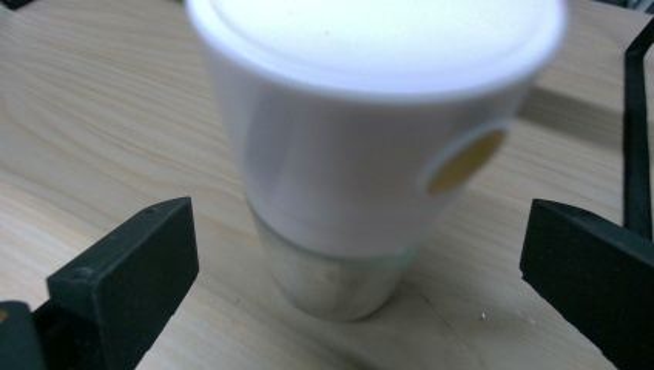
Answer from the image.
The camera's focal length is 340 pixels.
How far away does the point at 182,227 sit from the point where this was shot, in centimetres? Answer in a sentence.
The point at 182,227 lies at roughly 8.3 centimetres from the camera.
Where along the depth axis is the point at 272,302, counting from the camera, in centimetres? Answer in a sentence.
The z-distance from the camera to the point at 272,302 is 17.8 centimetres.
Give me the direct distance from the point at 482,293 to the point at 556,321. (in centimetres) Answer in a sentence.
The point at 482,293 and the point at 556,321 sit about 4.0 centimetres from each other.
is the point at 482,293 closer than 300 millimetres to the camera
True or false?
true
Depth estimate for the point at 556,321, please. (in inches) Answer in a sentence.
The camera is separated from the point at 556,321 by 7.1 inches.
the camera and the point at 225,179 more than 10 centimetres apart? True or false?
true
